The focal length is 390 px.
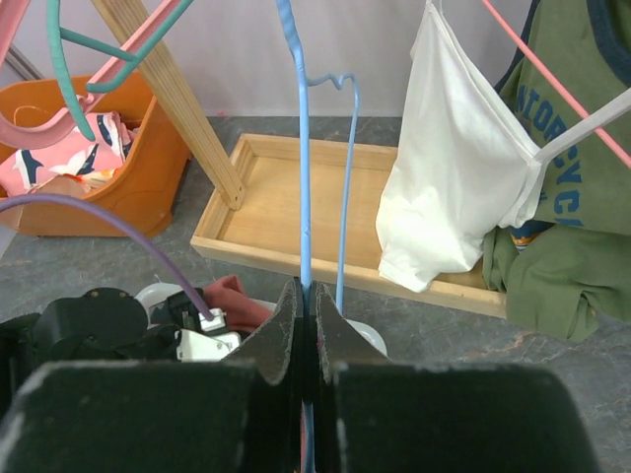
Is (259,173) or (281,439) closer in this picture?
(281,439)

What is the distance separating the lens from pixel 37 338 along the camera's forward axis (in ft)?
0.936

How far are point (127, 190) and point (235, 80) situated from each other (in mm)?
320

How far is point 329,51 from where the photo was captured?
0.658 meters

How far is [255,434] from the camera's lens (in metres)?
0.040

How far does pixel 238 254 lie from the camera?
1.972ft

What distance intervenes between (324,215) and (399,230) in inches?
5.64

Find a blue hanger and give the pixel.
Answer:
(302, 148)

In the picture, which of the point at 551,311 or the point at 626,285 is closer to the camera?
the point at 626,285

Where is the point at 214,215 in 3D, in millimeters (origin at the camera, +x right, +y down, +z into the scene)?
(-168, -37, 650)

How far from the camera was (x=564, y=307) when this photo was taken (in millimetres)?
398

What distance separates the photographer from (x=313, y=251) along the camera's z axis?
62.4 cm

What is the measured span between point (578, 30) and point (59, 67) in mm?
392

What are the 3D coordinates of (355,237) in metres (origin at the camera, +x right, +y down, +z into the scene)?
(0.067, 0.001, 0.621)

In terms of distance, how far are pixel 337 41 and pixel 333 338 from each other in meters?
0.651

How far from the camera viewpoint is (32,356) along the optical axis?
288 millimetres

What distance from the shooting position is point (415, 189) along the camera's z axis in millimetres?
550

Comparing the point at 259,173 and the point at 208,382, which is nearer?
the point at 208,382
